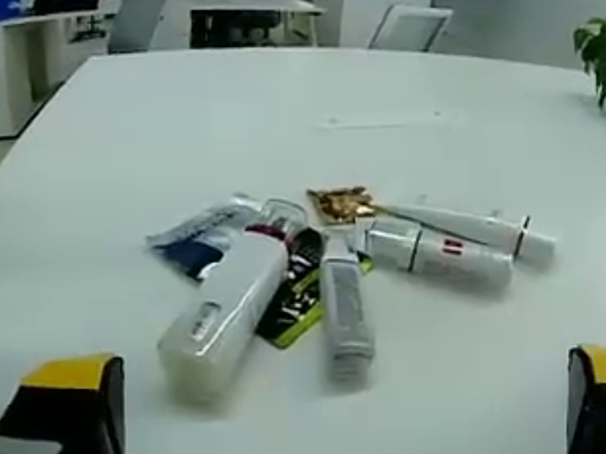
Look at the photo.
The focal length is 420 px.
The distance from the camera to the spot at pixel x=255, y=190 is 17.4 inches.
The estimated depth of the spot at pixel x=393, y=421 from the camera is 9.0 inches.
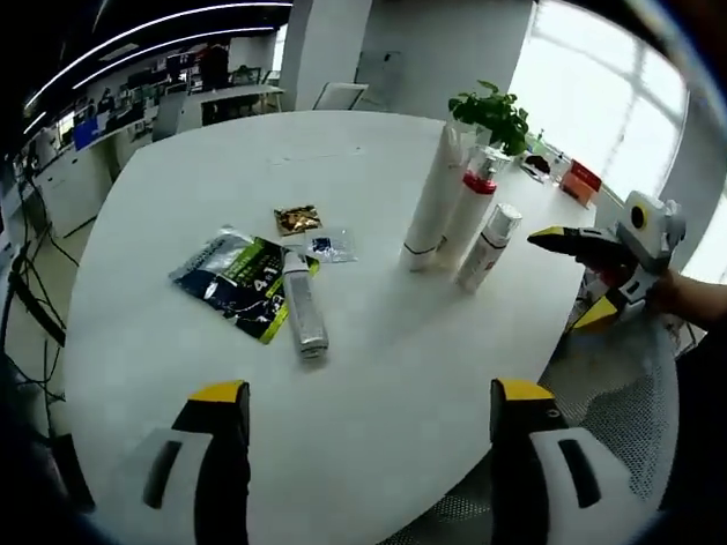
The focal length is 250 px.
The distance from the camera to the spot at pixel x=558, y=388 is 8.5 inches.
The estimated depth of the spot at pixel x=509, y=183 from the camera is 27.1 inches.
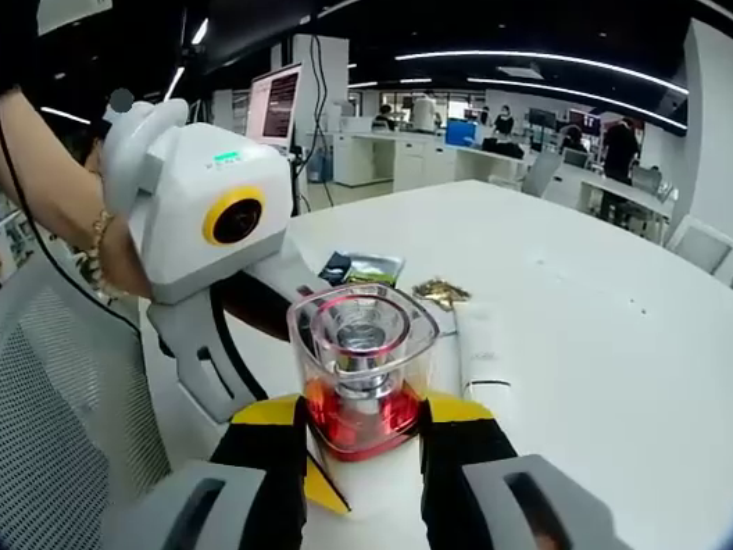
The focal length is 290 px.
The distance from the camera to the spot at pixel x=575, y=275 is 17.2 inches.
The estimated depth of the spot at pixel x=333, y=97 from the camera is 165.1 inches.
